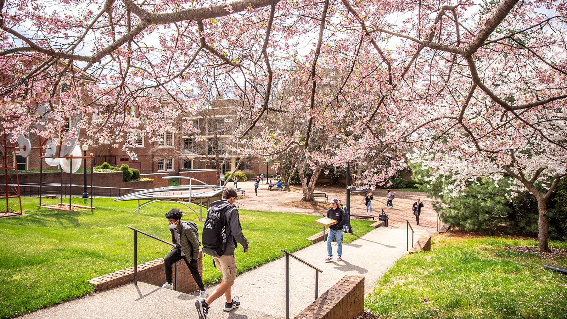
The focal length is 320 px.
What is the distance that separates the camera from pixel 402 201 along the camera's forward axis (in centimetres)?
2752

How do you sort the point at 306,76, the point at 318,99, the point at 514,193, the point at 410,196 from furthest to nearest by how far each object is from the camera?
the point at 410,196
the point at 514,193
the point at 318,99
the point at 306,76

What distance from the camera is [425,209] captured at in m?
24.9

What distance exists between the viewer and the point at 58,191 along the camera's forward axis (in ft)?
65.8

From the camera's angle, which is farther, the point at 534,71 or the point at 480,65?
the point at 480,65

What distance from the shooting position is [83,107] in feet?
22.7

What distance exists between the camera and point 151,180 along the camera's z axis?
26.9m

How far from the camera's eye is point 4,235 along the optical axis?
795 cm

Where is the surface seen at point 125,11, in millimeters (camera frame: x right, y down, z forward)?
(-3314, -3091, 6648)

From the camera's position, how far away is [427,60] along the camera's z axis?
6766 millimetres

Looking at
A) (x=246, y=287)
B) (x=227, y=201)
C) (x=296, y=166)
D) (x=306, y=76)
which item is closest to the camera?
(x=227, y=201)

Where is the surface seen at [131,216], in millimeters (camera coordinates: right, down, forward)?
(-5909, 2199, 12352)

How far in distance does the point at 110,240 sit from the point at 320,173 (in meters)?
36.1

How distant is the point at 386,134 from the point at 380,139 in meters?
3.74

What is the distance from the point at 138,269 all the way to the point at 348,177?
10.4 metres

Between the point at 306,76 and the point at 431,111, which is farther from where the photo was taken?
the point at 431,111

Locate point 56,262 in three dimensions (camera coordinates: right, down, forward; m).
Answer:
(-4.42, 2.01, 6.18)

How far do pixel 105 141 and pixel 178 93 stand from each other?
2.50 metres

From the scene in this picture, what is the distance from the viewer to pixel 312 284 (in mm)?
6754

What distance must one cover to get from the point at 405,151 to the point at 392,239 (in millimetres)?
7736

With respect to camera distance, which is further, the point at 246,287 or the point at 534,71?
the point at 534,71

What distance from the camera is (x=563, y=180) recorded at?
11.8 meters

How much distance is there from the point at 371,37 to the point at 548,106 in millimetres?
5236
